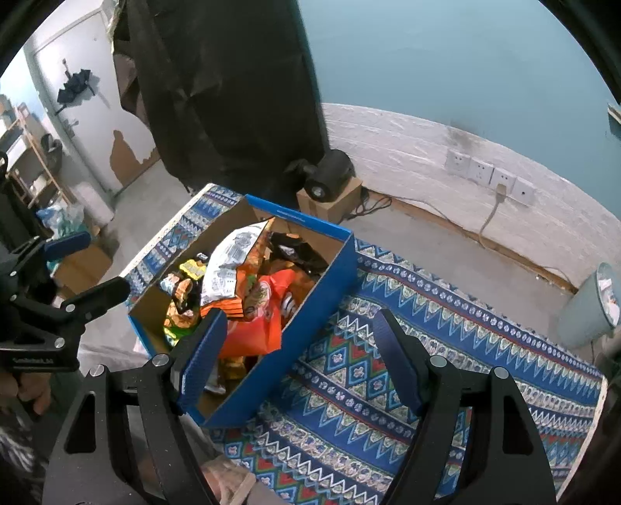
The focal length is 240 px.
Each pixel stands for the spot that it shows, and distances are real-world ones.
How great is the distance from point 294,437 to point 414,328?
0.744 ft

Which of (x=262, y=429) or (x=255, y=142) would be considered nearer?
(x=262, y=429)

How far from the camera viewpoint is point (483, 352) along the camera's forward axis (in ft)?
0.844

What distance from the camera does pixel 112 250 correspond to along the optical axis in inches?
50.65

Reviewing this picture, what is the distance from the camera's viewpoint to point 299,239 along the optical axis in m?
0.342

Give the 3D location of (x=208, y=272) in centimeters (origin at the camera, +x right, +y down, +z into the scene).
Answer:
(-11.1, 2.5, 27.3)

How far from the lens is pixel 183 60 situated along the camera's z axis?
40.7 centimetres

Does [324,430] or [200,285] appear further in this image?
[200,285]

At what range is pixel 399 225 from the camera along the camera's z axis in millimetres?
897

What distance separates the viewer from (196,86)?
18.41 inches

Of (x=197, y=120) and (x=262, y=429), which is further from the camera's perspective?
(x=197, y=120)

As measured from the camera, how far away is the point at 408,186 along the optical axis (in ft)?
2.776

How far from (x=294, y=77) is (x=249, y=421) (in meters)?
0.909

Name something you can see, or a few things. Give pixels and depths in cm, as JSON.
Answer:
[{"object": "cloth", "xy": [446, 330], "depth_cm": 29.4}, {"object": "white packet", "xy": [227, 262], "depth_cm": 27.5}]

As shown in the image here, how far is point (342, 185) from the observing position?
92.7cm

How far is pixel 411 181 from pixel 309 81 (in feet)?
1.748

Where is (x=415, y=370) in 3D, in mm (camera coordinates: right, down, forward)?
(40, 41, 69)

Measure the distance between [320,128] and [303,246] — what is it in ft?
2.392
